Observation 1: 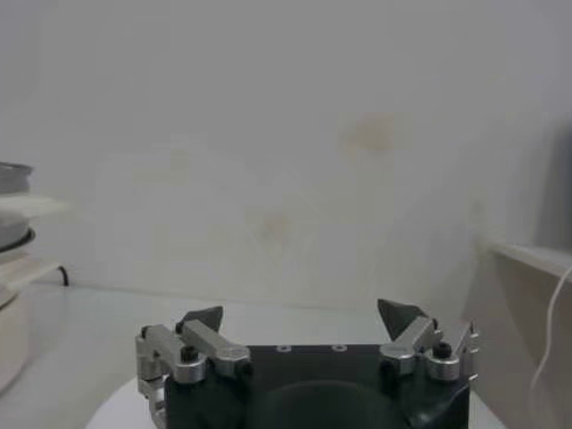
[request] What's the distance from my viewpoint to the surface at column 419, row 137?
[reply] approx. 0.667 meters
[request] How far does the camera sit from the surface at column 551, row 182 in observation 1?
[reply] approx. 0.687 meters
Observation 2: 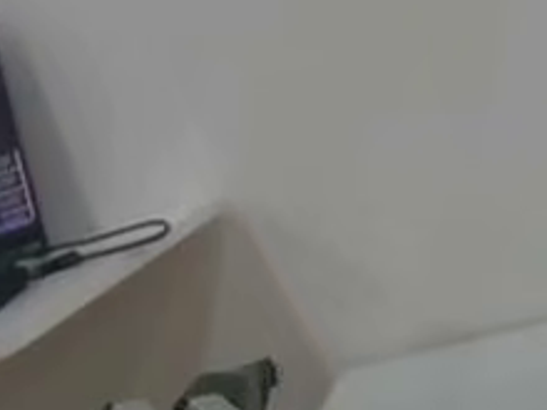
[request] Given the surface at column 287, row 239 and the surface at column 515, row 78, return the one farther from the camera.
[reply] the surface at column 287, row 239
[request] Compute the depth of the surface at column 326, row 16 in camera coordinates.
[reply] approx. 0.764 meters
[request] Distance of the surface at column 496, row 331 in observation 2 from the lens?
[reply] approx. 0.766 meters
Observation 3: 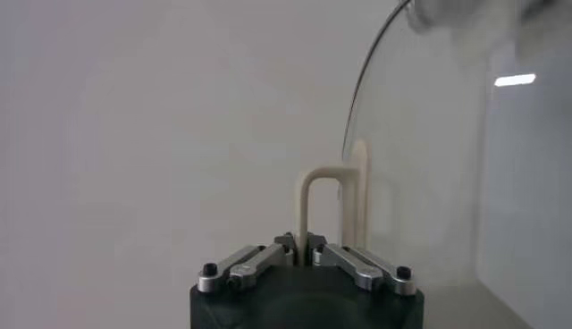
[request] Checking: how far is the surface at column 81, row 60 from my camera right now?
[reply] approx. 0.669 meters
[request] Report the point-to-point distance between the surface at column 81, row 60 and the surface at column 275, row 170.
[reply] approx. 0.515 meters
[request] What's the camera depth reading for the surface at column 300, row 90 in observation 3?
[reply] approx. 0.606 meters
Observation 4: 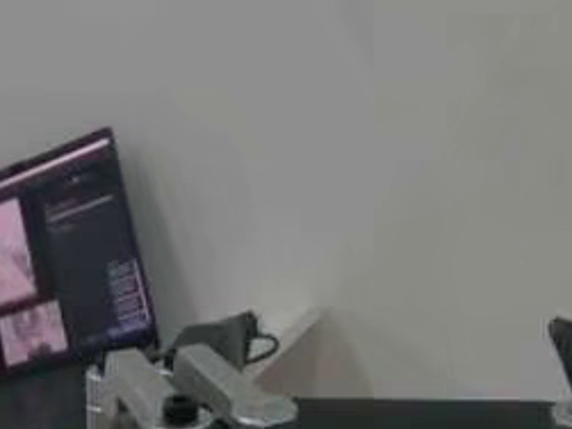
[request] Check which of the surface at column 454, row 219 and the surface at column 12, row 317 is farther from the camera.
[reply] the surface at column 12, row 317
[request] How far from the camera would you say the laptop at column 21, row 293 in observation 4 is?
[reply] approx. 0.972 meters
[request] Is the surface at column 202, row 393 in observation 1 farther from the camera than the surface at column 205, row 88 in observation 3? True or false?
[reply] false
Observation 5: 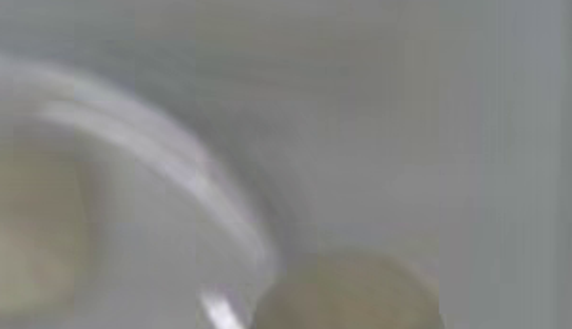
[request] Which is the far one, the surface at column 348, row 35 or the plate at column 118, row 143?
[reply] the surface at column 348, row 35
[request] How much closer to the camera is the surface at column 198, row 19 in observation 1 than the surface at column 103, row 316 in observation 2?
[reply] 0.292 meters
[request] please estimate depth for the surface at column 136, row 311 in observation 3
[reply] approx. 0.738 meters
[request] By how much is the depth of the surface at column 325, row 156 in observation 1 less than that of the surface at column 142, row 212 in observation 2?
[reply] 0.225 meters
